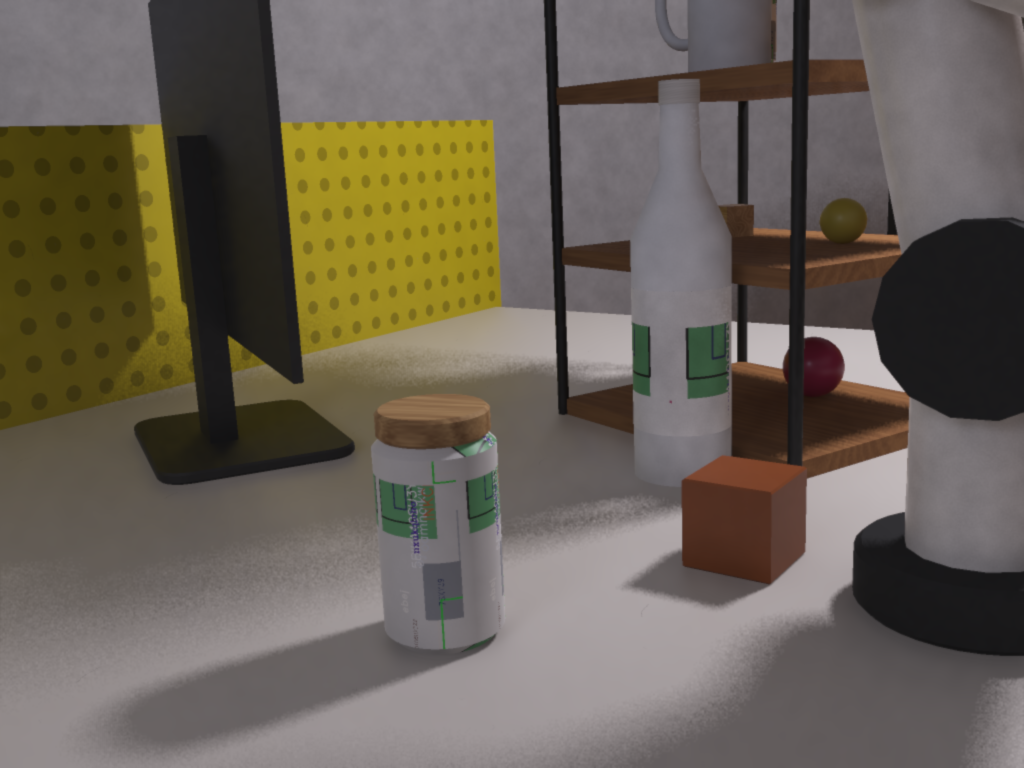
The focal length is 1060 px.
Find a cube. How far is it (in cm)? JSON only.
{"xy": [744, 518], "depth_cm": 62.6}
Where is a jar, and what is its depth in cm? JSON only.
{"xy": [438, 522], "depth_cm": 53.7}
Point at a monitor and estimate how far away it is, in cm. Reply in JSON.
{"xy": [229, 244], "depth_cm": 88.5}
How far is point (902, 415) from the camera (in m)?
0.924
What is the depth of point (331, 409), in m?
1.104
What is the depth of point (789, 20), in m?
3.216
